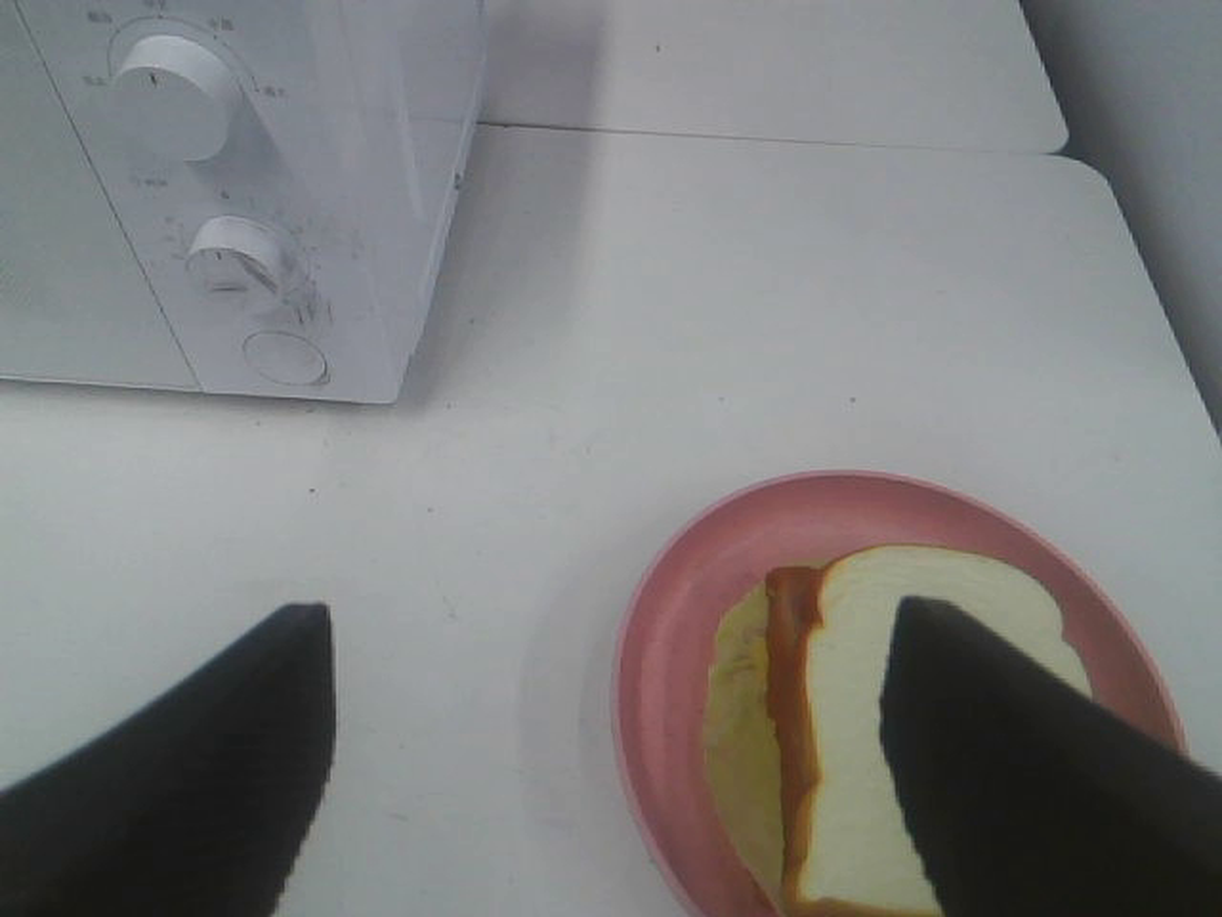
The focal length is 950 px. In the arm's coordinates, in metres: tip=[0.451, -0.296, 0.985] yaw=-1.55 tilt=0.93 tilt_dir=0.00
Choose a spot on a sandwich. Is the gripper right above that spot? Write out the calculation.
Sandwich: pixel (850, 705)
Going straight down, the gripper lands at: (571, 902)
Offset right in the image ≈ 0.093 m
Offset up in the image ≈ 0.054 m
Image right, in the arm's axes = (cos(yaw), sin(yaw)) = (cos(-1.55), sin(-1.55)) = (0.021, -1.000)
Image up, in the arm's axes = (-sin(yaw), cos(yaw)) = (1.000, 0.021)
Move = offset right * image right + offset up * image up = 0.093 * (0.021, -1.000) + 0.054 * (1.000, 0.021) = (0.056, -0.092) m
Goal = tip + move = (0.451, -0.296) + (0.056, -0.092) = (0.507, -0.388) m
Distance to move = sqrt(0.056^2 + (-0.092)^2) = 0.108 m
Lined up (within 0.02 m)? 0.108 >= 0.02, so no
